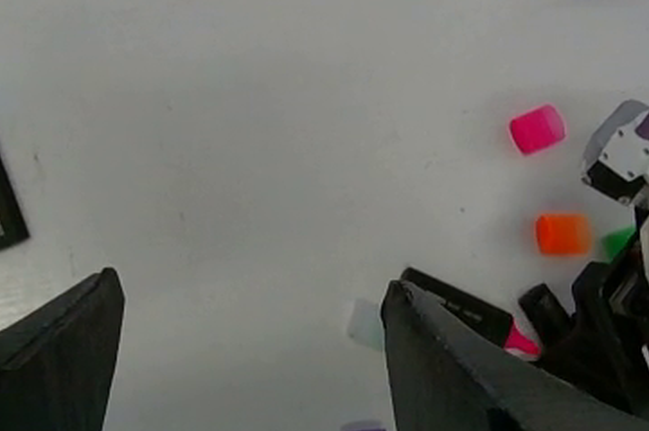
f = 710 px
Operator: In top-left-origin pixel coordinates, would checking whether the y of the pink cap at (540, 126) exceeds the y of the orange cap at (563, 234) return true?
Options: no | yes
Robot: no
Operator: If the pink cap at (540, 126) is the target, is a rightward correction in the camera view the wrong move?
Options: no | yes
Robot: no
Operator: Poking the pink cap at (540, 126) so it moves toward the image's vertical centre line: left or right side?
Options: left | right
Robot: right
